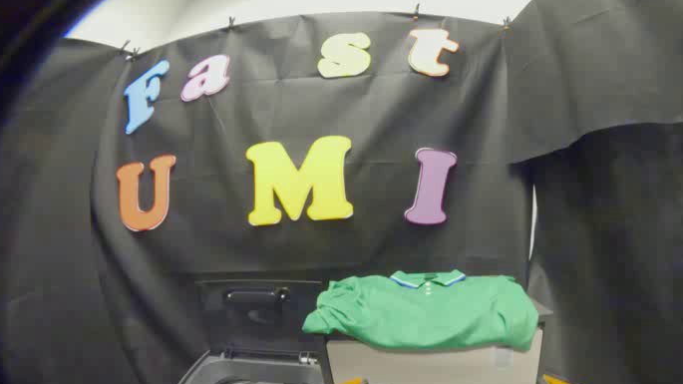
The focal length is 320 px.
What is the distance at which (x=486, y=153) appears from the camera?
3.463 ft

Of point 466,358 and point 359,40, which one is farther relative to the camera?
point 359,40

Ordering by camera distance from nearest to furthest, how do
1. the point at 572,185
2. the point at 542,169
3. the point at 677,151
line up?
1. the point at 677,151
2. the point at 572,185
3. the point at 542,169

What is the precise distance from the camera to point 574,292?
2.255 ft

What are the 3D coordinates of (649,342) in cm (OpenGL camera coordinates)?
(63.2, -34.7, -36.4)

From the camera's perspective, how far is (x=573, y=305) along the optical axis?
0.687 meters

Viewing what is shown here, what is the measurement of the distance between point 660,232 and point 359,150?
3.043 ft

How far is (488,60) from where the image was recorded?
1.090 meters

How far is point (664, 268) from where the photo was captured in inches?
14.50

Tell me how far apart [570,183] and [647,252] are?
1.168 feet

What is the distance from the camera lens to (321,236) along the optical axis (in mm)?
1092

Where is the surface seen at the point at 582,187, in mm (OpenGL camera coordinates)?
(622, 45, -679)

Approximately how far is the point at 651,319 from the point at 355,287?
0.650m

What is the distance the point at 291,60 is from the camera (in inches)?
45.34

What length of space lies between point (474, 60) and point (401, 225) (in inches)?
31.38

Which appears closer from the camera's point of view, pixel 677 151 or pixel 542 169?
pixel 677 151

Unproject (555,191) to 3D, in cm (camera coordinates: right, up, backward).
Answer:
(63.3, 2.8, -81.7)

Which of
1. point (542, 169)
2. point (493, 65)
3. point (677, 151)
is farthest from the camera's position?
point (493, 65)

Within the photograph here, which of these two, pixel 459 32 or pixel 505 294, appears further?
pixel 459 32

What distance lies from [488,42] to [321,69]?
666 mm

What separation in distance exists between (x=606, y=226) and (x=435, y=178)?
607 millimetres

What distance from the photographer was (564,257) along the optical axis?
0.755 m

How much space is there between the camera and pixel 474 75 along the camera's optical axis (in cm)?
109.2
